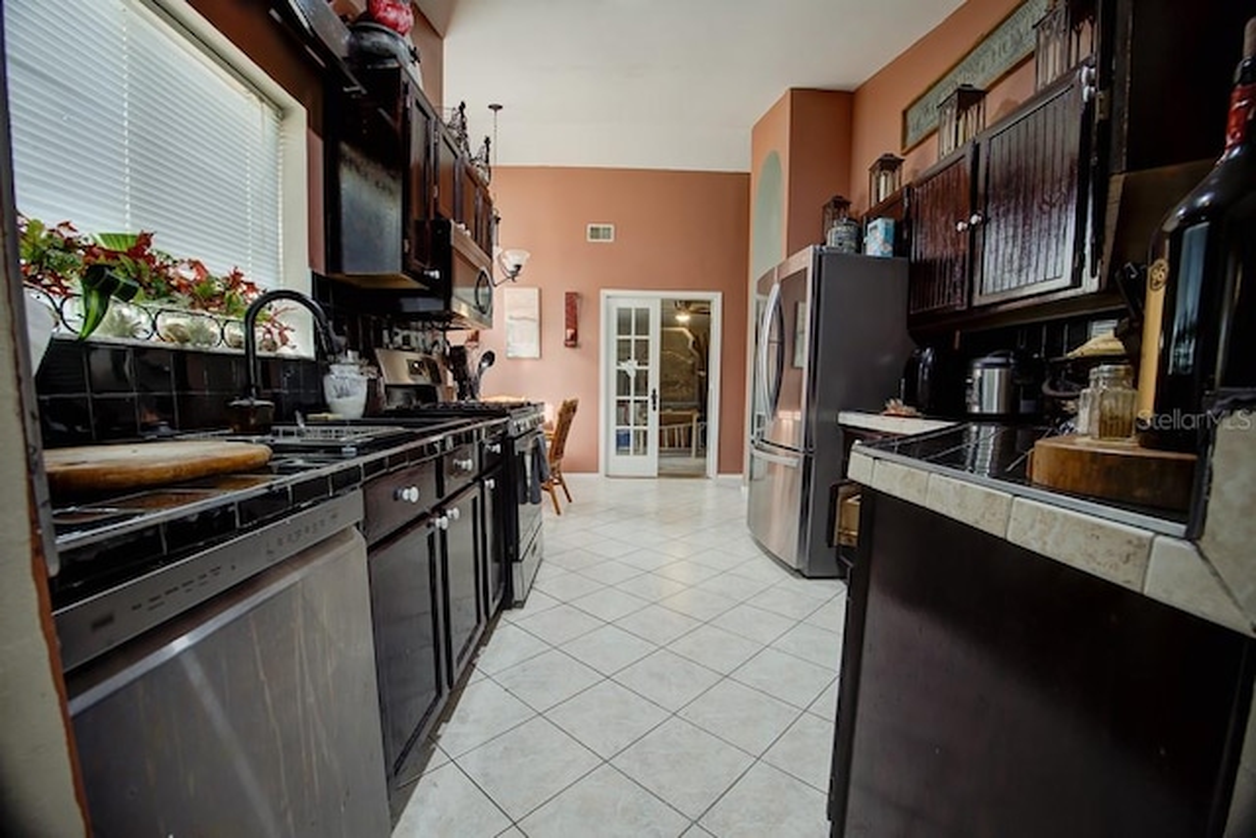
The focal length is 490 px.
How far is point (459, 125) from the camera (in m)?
2.73
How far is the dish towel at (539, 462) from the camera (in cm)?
265.9
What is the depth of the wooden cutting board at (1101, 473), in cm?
52.1
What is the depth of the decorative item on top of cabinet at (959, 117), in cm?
241.8
